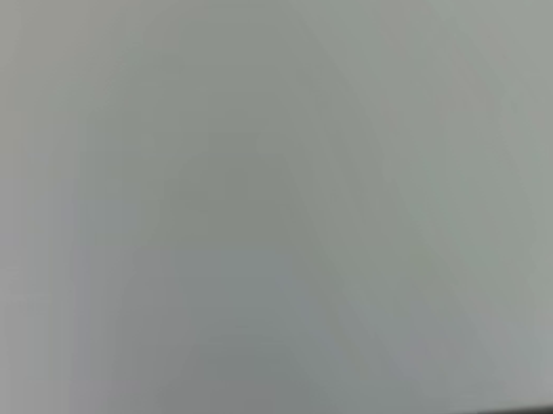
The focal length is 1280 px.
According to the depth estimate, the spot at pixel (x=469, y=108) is forty-eight centimetres from the camera.
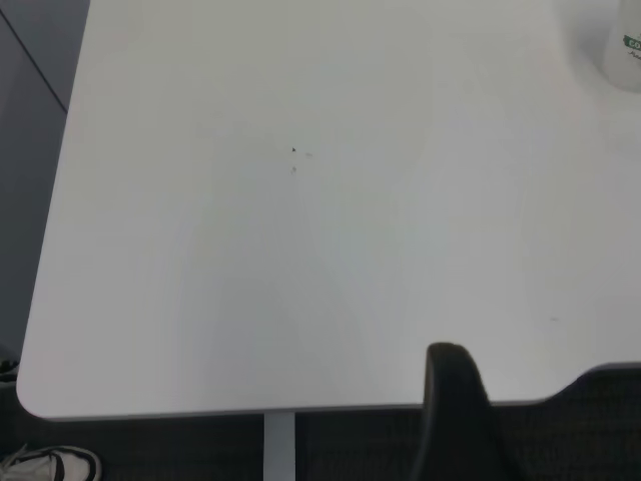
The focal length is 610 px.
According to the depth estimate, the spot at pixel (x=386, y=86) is fifty-nine centimetres from the camera.
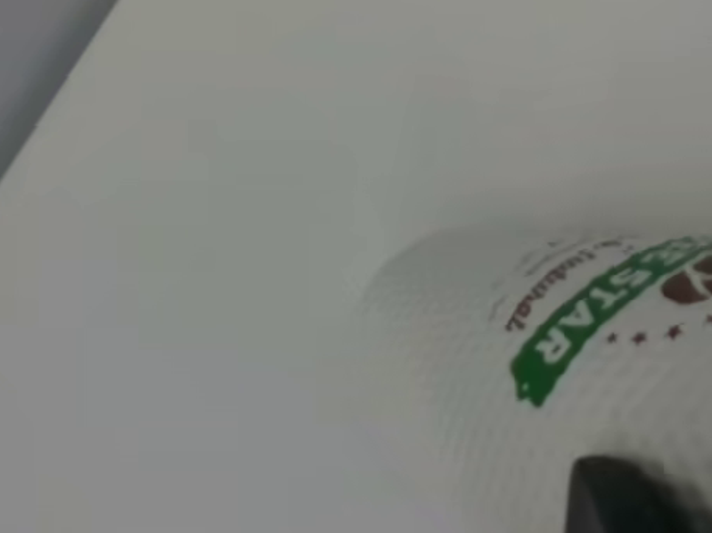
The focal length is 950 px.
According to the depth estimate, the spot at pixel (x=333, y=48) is twenty-seven centimetres from the camera.
